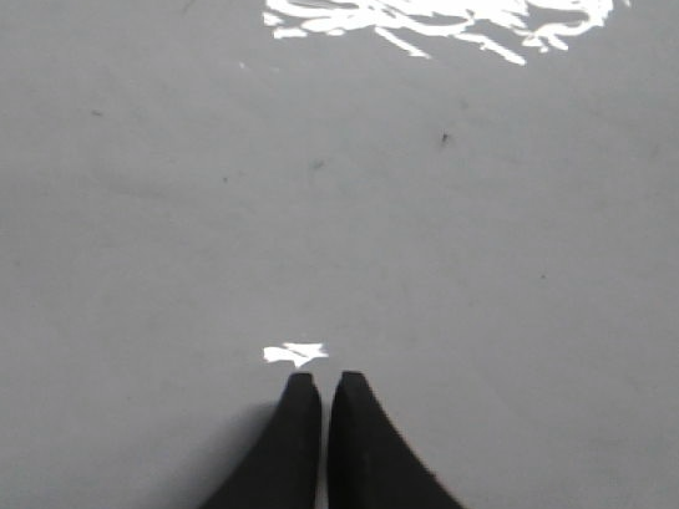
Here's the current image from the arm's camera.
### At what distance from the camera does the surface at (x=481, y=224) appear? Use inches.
It's roughly 5.7 inches from the lens.

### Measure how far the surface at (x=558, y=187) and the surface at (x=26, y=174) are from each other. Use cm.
I'd say 12.0 centimeters.

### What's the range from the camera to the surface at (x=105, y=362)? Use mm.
It's roughly 129 millimeters from the lens.

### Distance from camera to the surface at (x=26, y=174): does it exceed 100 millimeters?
Yep

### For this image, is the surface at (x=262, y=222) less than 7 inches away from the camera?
Yep

